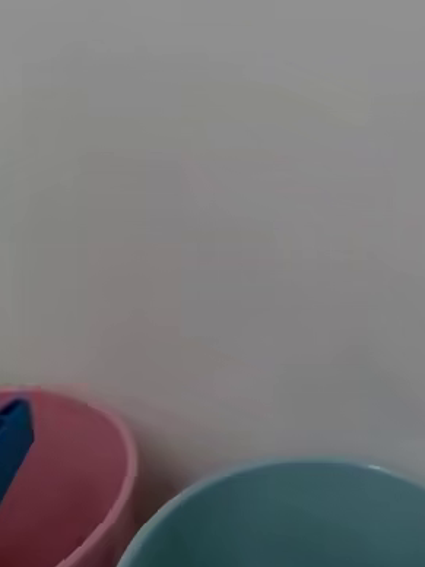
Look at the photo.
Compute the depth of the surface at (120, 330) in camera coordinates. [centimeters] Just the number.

35

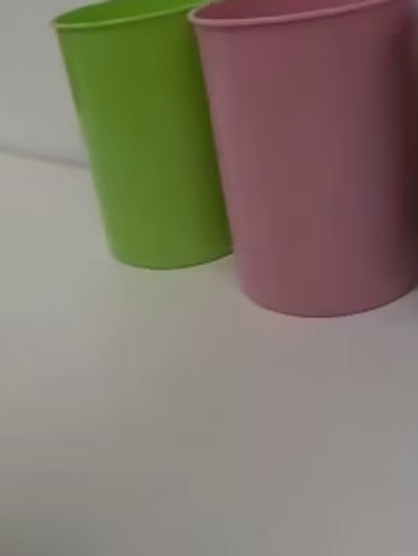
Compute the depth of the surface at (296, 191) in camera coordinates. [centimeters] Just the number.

52

